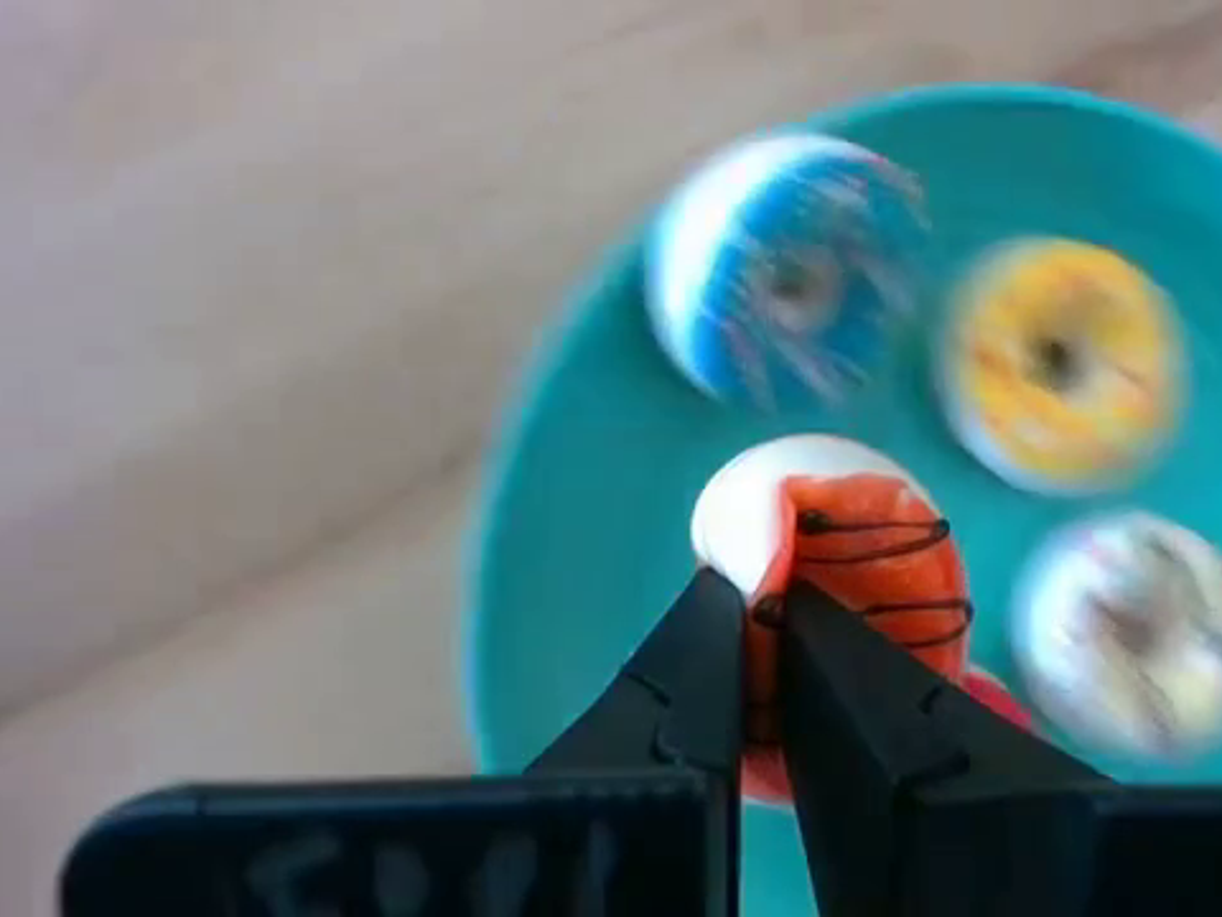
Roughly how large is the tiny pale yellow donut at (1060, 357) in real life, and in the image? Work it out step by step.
Real size ≈ 5.5 cm
Edges: (1049, 489), (1066, 240)
Size in pixels = sqrt((1066 - 1049)^2 + (489 - 240)^2) = 250 px
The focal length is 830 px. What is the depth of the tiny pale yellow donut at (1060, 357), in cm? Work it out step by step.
Distance from the camera = focal length * real size / size in pixels = 830 * 5.5 / 250 = 18.3 cm
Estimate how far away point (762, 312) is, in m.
0.160
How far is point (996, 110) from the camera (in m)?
0.164
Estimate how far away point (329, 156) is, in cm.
17.2
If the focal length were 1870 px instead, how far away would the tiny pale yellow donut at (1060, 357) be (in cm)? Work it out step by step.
Distance from the camera = focal length * real size / size in pixels = 1870 * 5.5 / 250 = 41.1 cm
